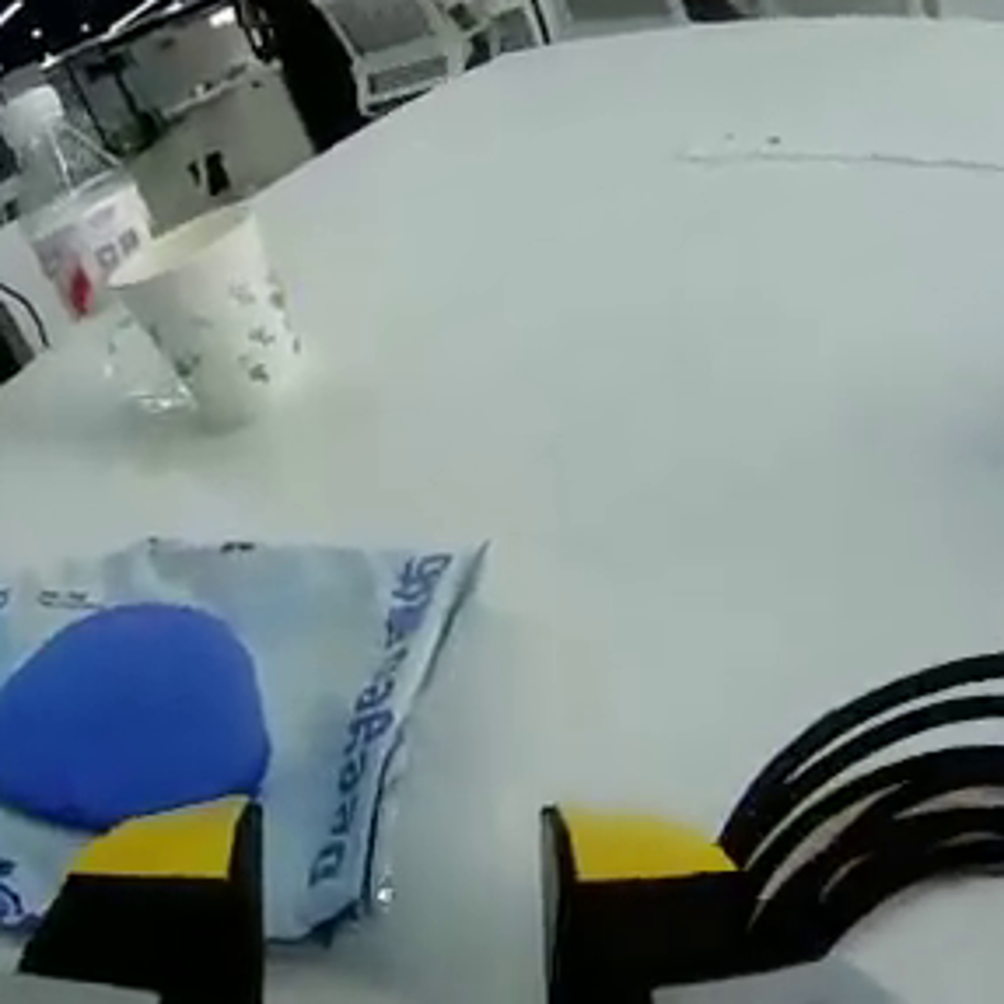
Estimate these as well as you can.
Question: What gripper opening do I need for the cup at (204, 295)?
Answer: ~2.2 in.

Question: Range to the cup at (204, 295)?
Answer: ~11.1 in.

